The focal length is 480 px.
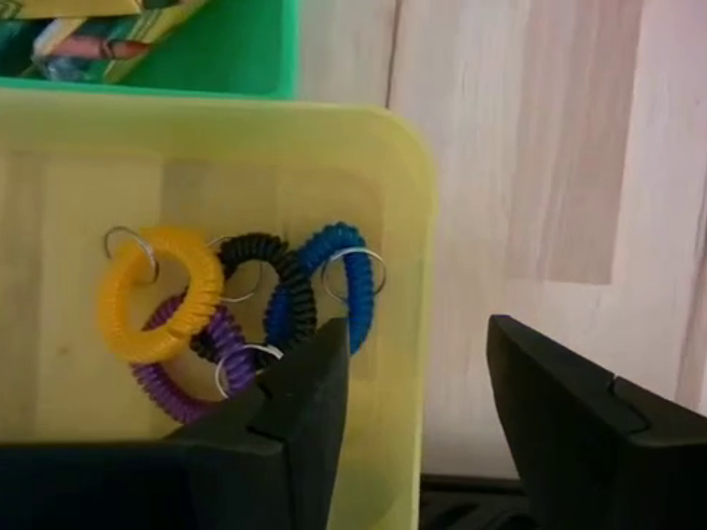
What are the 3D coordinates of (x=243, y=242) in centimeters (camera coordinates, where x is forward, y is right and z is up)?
(17.8, -4.0, 0.8)

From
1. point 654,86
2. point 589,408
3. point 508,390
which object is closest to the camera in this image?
point 589,408

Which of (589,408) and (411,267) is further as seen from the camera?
(411,267)

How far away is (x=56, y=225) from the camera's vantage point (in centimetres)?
19.3

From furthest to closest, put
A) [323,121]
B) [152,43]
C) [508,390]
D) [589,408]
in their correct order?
[152,43] > [323,121] > [508,390] > [589,408]

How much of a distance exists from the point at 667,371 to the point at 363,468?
5.15 inches

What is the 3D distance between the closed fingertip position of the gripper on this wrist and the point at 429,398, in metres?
0.095

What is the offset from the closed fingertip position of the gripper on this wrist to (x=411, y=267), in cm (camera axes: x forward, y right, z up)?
(8.2, 0.6, 1.7)

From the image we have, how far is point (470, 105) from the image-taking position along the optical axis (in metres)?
0.184

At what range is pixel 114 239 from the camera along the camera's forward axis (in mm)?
192

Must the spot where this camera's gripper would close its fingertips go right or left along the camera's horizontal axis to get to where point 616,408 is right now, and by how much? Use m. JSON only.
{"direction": "right", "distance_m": 0.019}

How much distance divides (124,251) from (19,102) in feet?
0.194

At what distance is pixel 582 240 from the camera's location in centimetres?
18.7

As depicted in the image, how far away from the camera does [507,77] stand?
0.600 ft

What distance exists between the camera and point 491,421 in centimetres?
19.5

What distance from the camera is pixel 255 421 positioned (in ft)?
0.208

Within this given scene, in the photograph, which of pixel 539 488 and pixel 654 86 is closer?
pixel 539 488

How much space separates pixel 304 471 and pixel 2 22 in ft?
0.556

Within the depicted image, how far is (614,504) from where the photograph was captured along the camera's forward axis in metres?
0.060

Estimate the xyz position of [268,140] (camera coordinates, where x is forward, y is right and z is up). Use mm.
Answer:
(169, -29, 43)

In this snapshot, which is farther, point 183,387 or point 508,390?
point 183,387

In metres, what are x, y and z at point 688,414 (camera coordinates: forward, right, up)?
(0.063, 0.046, -0.020)

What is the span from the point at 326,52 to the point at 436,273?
9.5cm

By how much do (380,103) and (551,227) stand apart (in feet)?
0.272

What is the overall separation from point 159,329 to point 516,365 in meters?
0.122

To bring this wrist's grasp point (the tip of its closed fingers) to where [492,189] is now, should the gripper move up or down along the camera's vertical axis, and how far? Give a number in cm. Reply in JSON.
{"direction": "up", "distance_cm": 4.8}

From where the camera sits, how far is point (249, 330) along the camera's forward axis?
0.191 meters
